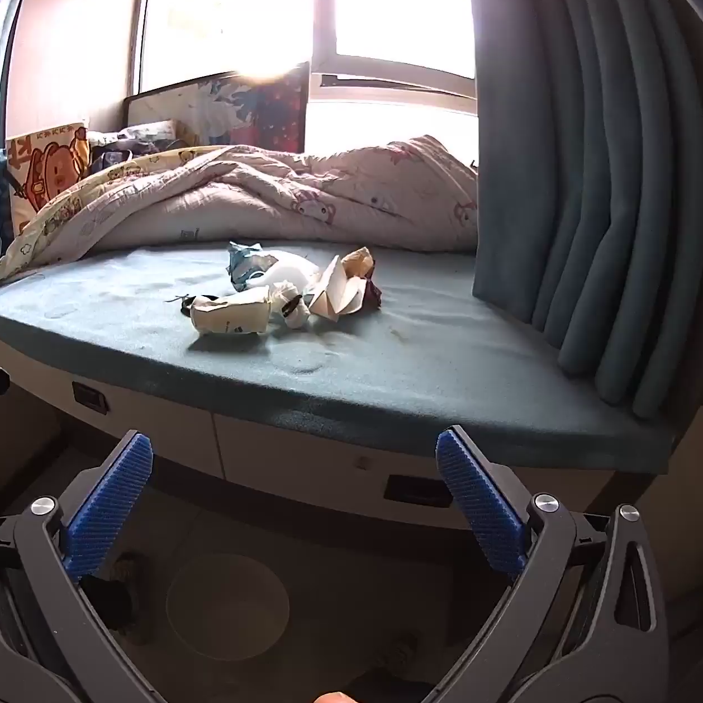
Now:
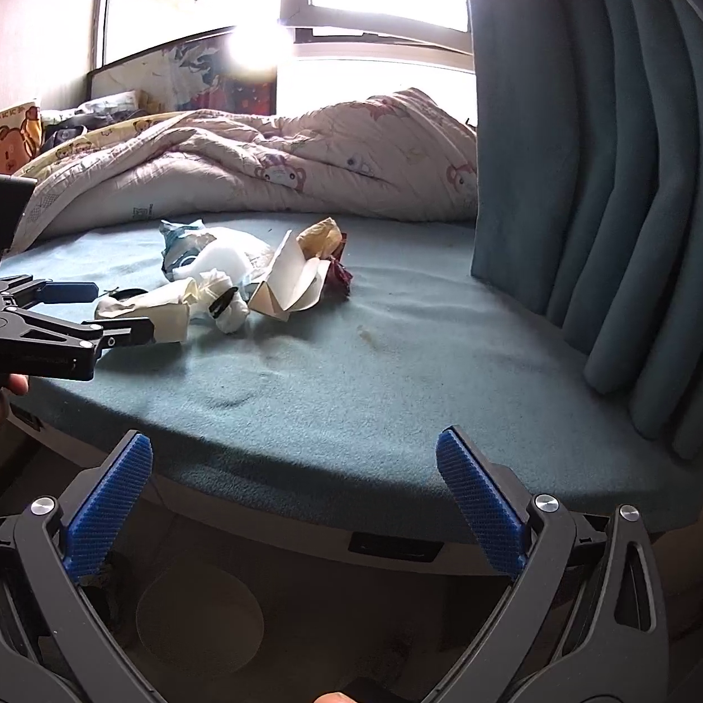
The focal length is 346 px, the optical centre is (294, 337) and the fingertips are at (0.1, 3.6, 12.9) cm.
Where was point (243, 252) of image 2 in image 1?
[303, 270]
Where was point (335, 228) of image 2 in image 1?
[368, 256]
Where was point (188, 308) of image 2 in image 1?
[270, 307]
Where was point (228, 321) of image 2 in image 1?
[295, 319]
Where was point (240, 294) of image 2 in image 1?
[303, 300]
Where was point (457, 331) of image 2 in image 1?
[463, 331]
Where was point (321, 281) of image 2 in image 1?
[361, 294]
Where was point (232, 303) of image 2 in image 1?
[298, 306]
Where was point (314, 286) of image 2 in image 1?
[357, 297]
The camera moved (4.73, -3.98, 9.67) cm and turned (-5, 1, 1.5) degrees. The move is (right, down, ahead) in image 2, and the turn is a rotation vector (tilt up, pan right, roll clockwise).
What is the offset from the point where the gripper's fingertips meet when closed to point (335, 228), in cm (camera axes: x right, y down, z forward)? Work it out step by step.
Same point in image 1: (368, 256)
Lens distortion: too large to triangulate
Depth by eye ≈ 34.9 cm
Right of the camera ≈ 4.3 cm
Down from the camera ≈ -11.5 cm
From the fingertips = (right, down, depth) − fingertips = (4.3, -11.5, 34.9) − (0.1, 3.6, 12.9) = (4.2, -15.1, 22.0) cm
Between the fingers? no
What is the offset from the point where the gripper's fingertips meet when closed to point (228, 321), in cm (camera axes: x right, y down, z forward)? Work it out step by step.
Same point in image 1: (295, 319)
Lens distortion: small
Without the rotation = (295, 319) rotated by (5, -1, -1.5) degrees = (288, 289)
Disparity in x = 288 − 228 = 60 px
Pixels from centre = 288 − 294 = -6 px
Depth = (focal length × move right − pixels from centre × move ahead) ÷ disparity = (346 × 4.73 − (-6) × 9.67) ÷ 60 = (1636.58 − (-58.02)) ÷ 60 = 1694.6 ÷ 60 = 28.2 cm
Right of the camera = (x − centre x) × depth ÷ focal length = (228 − 294) × 28.2 ÷ 346 = -5.4 cm
Down from the camera = (y − centre y) × depth ÷ focal length = (321 − 337) × 28.2 ÷ 346 = -1.3 cm
From the fingertips = (right, down, depth) − fingertips = (-5.4, -1.3, 28.2) − (0.1, 3.6, 12.9) = (-5.5, -4.9, 15.3) cm
Between the fingers? no
